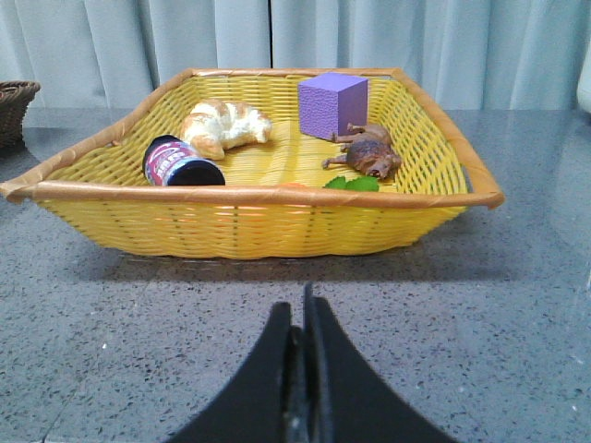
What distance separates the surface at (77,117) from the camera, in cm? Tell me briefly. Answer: Around 71.4 centimetres.
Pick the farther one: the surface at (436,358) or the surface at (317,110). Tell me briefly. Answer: The surface at (317,110) is the farther one.
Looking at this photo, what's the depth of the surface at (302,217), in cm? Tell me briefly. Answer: 26.6 centimetres from the camera.
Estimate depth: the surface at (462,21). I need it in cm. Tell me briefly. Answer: I'd estimate 66.7 centimetres.
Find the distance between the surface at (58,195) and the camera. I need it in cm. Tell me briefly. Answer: Depth: 25.9 centimetres.
